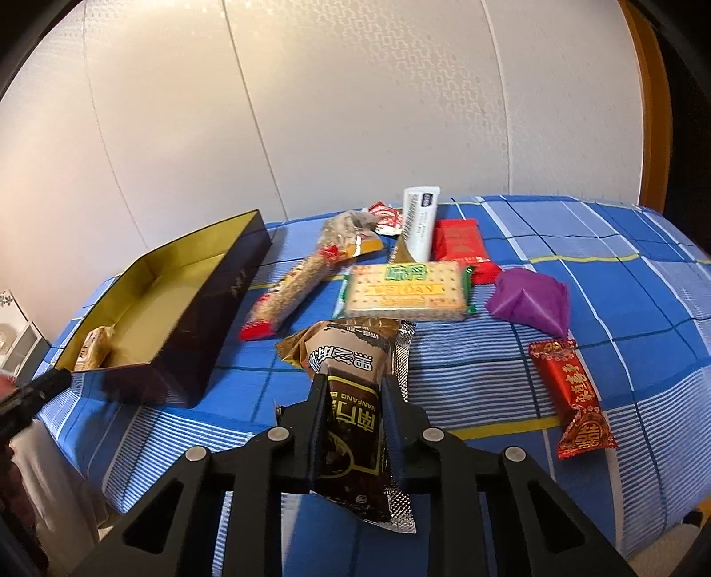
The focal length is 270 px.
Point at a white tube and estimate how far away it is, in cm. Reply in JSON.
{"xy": [420, 222], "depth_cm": 26.6}
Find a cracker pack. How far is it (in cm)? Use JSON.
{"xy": [407, 291], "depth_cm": 19.1}
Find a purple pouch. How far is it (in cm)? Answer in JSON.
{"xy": [531, 302], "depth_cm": 15.0}
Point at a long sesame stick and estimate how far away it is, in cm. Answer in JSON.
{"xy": [293, 293], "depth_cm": 22.1}
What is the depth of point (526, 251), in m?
0.23
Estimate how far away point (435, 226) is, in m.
0.28
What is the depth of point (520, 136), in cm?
30.9
